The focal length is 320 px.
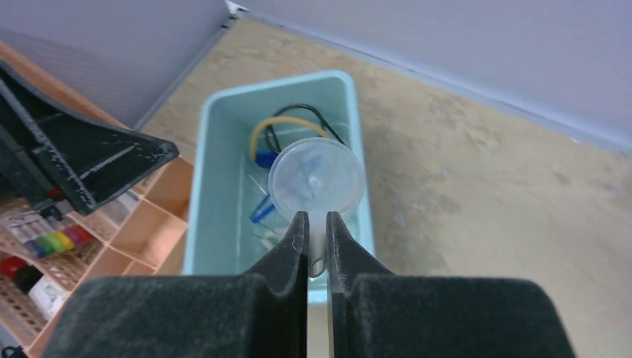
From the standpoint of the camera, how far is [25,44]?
50.4 centimetres

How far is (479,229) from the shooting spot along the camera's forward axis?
456mm

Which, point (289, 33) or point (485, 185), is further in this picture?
point (289, 33)

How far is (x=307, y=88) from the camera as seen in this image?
1.457 feet

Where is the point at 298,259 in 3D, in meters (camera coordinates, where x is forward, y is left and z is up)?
(0.089, 0.006, -0.021)

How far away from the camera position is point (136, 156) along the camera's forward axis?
240 mm

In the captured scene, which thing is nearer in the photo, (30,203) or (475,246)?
(30,203)

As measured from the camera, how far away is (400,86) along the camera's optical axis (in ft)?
1.89

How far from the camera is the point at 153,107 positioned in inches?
27.62

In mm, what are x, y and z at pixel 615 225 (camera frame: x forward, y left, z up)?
(424, -389, -55)

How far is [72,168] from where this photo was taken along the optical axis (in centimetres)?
20.9

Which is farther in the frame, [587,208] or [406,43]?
[406,43]

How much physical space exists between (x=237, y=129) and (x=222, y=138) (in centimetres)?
4.0

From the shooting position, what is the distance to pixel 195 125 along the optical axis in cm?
63.3

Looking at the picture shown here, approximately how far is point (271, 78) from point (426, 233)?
416 mm

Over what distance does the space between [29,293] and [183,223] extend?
0.27 m

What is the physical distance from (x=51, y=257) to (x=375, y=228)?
51.5 cm
